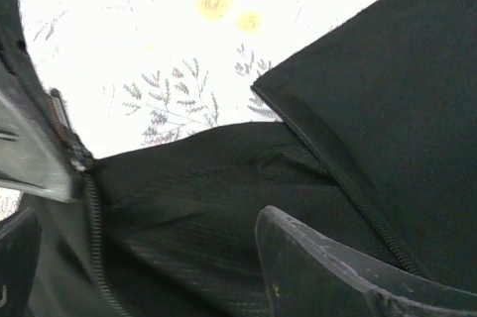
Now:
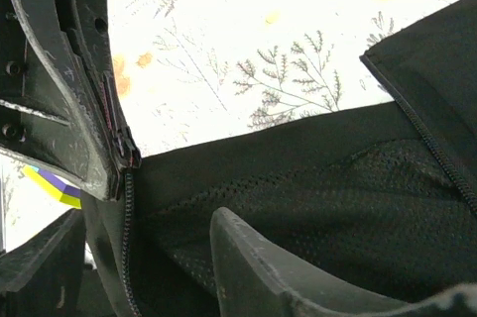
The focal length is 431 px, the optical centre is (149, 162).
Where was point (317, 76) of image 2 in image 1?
[197, 98]
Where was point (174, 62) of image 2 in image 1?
[60, 85]
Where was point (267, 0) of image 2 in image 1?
[145, 29]
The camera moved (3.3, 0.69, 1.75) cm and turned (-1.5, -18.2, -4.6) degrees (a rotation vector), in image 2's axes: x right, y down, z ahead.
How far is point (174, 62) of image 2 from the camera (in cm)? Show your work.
Same point in image 1: (60, 85)
Lens distortion: small
With the camera's turn undone = (60, 85) rotated by (1.5, 18.2, 4.6) degrees = (205, 73)
Parallax in x = 205 − 174 = 31 px
Pixels from centre = 205 − 149 = 56 px
Depth = (focal length × move right − pixels from centre × move ahead) ÷ parallax = (431 × 3.3 − 56 × 1.75) ÷ 31 = (1422.3 − 98) ÷ 31 = 1324.3 ÷ 31 = 42.7 cm
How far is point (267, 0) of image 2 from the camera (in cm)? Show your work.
Same point in image 1: (145, 29)
Lens distortion: small
With the camera's turn undone = (145, 29) rotated by (1.5, 18.2, 4.6) degrees = (299, 15)
Parallax in x = 299 − 267 = 32 px
Pixels from centre = 299 − 149 = 150 px
Depth = (focal length × move right − pixels from centre × move ahead) ÷ parallax = (431 × 3.3 − 150 × 1.75) ÷ 32 = (1422.3 − 262.5) ÷ 32 = 1159.8 ÷ 32 = 36.2 cm
